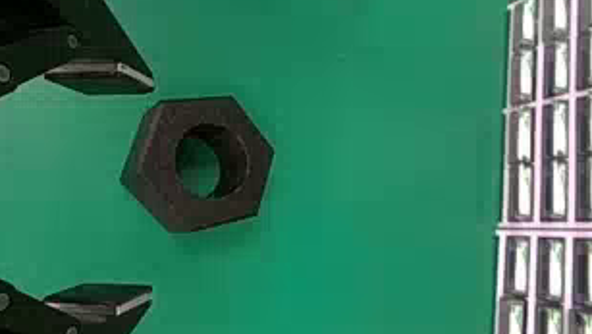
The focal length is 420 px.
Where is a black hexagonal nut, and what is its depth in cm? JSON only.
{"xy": [211, 120], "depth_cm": 27.3}
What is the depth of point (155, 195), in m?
0.256
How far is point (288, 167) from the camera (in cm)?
37.0
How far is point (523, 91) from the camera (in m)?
0.556
